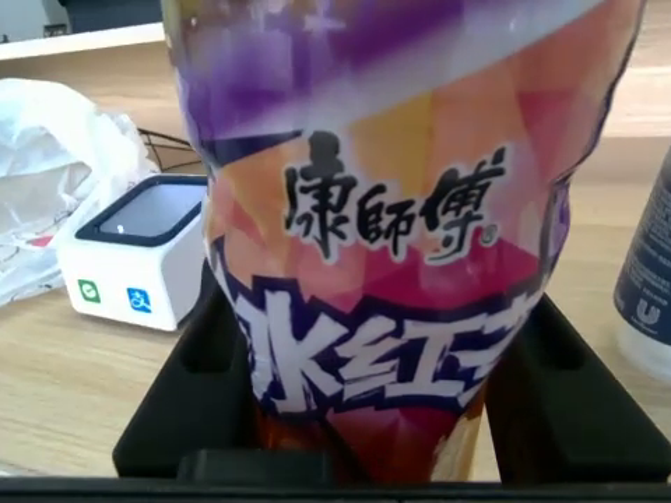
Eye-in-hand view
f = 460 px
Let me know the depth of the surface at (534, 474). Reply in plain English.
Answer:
It's 0.074 m away.
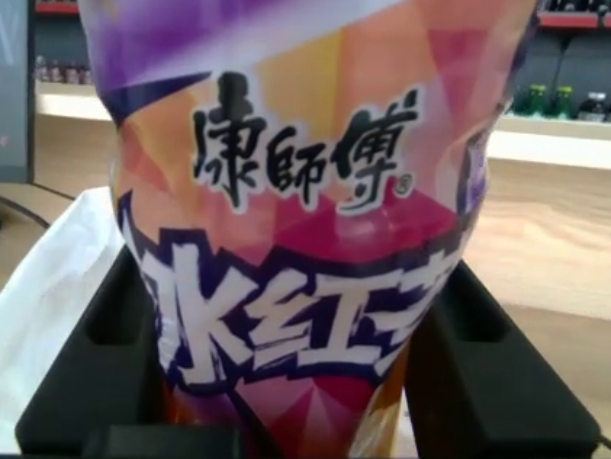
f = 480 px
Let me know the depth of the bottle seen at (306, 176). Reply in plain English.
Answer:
It's 0.057 m away.
